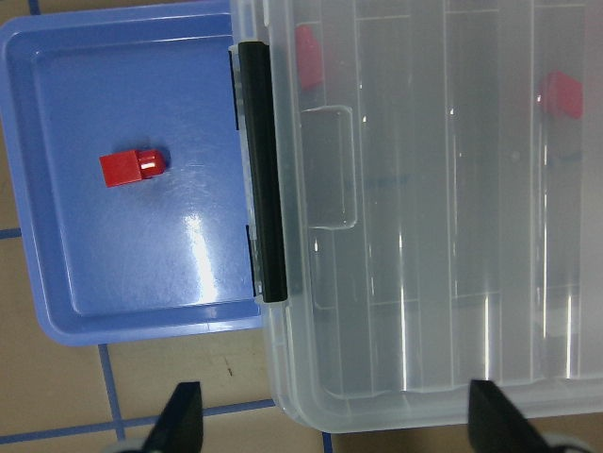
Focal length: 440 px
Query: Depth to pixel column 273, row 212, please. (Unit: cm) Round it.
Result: 31 centimetres
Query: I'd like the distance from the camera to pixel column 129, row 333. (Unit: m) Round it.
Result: 0.47 metres
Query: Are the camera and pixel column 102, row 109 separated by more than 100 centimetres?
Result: no
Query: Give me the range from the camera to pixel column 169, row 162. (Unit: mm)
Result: 466 millimetres
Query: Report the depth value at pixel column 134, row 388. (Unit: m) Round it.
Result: 0.50 metres
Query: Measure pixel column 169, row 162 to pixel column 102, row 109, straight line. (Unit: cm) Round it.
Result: 9 centimetres
